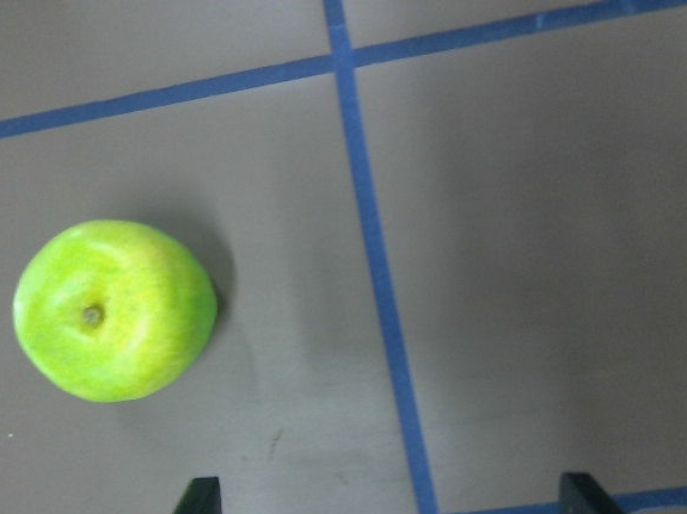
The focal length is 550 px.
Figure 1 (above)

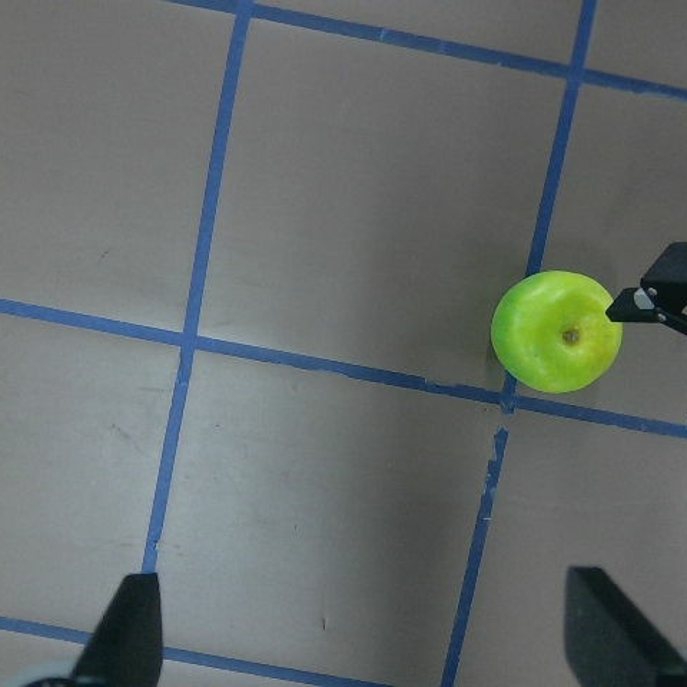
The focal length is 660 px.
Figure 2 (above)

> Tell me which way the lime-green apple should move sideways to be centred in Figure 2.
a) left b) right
a
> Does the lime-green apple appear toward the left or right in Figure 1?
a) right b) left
b
